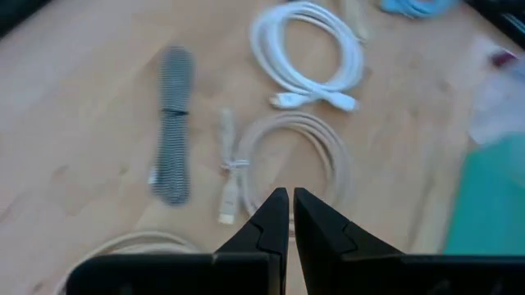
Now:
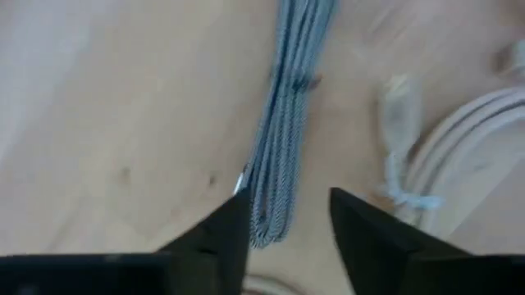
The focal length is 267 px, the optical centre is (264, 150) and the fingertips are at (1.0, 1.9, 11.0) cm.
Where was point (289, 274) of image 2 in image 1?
[177, 227]
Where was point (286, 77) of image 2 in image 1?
[171, 111]
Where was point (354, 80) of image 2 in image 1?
[204, 113]
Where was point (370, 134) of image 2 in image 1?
[213, 137]
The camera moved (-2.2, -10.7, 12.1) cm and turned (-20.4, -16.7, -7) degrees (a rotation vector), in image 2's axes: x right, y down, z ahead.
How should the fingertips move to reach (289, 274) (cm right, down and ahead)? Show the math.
In image 1: (177, 227)
Lens distortion: small
Without the rotation = (177, 227) rotated by (20.4, 16.7, 7) degrees = (257, 122)
Shift in y = 122 - 274 = -152 px
Pixels from centre = 122 - 150 = -28 px
Depth = (focal length * move down - pixels from centre * move ahead) / shift = (267 * (-10.7) - (-28) * 12.1) / (-152) = (-2856.9 - (-338.8)) / (-152) = -2518.1 / (-152) = 16.6 cm
Right of the camera = (x - centre x) * depth / focal length = (289 - 264) * 16.6 / 267 = 1.6 cm
Down from the camera = (y - centre y) * depth / focal length = (274 - 150) * 16.6 / 267 = 7.7 cm
From the fingertips = (right, down, depth) - fingertips = (1.6, 7.7, 16.6) - (1.0, 1.9, 11.0) = (0.6, 5.8, 5.6) cm
Between the fingers? no
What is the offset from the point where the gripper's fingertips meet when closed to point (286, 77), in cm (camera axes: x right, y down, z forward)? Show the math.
In image 1: (171, 111)
Lens distortion: small
Without the rotation = (171, 111) rotated by (20.4, 16.7, 7) degrees = (258, 1)
Shift in y = 1 - 77 = -76 px
Pixels from centre = 1 - 150 = -149 px
Depth = (focal length * move down - pixels from centre * move ahead) / shift = (267 * (-10.7) - (-149) * 12.1) / (-76) = (-2856.9 - (-1802.9)) / (-76) = -1054 / (-76) = 13.9 cm
Right of the camera = (x - centre x) * depth / focal length = (286 - 264) * 13.9 / 267 = 1.1 cm
Down from the camera = (y - centre y) * depth / focal length = (77 - 150) * 13.9 / 267 = -3.8 cm
From the fingertips = (right, down, depth) - fingertips = (1.1, -3.8, 13.9) - (1.0, 1.9, 11.0) = (0.1, -5.7, 2.9) cm
Between the fingers? no
